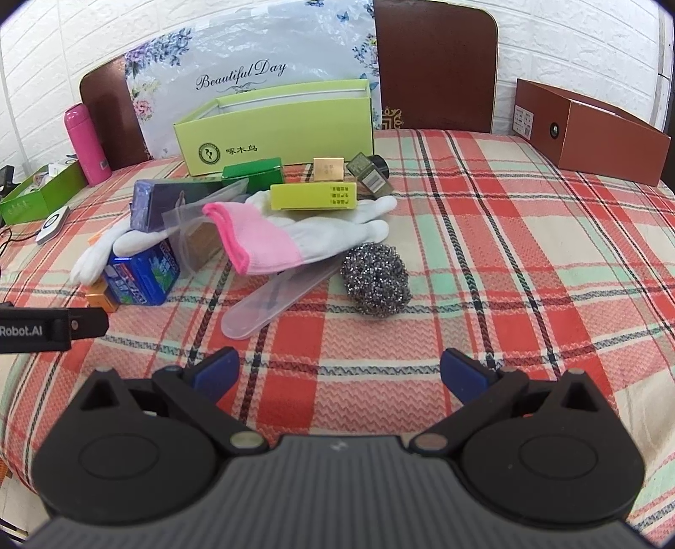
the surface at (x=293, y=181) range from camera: 0.38 meters
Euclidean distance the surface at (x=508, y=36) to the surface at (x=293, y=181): 0.48 meters
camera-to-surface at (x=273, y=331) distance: 0.22 meters
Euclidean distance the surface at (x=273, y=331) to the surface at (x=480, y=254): 0.19 meters
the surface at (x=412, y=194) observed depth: 0.34 meters
